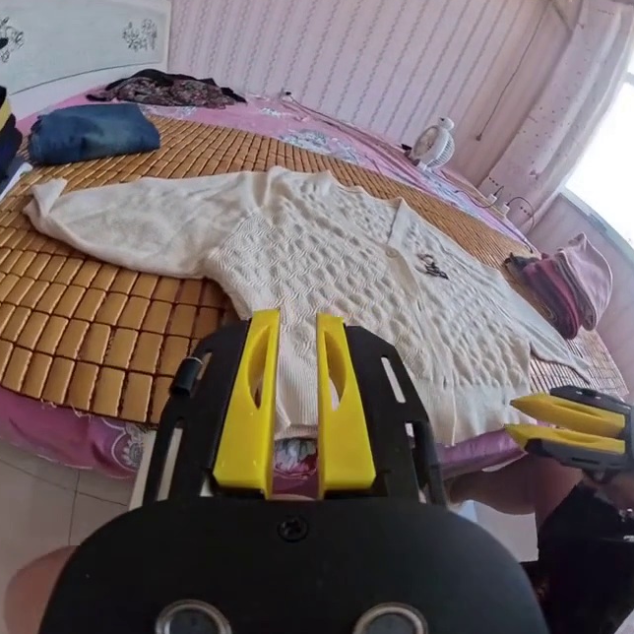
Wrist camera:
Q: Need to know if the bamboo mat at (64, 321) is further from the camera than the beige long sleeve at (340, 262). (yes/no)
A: no
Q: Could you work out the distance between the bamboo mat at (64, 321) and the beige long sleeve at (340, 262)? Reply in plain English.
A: approx 15.5 inches
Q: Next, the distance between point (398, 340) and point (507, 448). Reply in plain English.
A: roughly 11.7 inches
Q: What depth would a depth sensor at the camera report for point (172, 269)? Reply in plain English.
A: I'd say 12.3 inches.
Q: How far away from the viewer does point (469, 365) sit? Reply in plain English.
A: Somewhere near 15.5 inches.
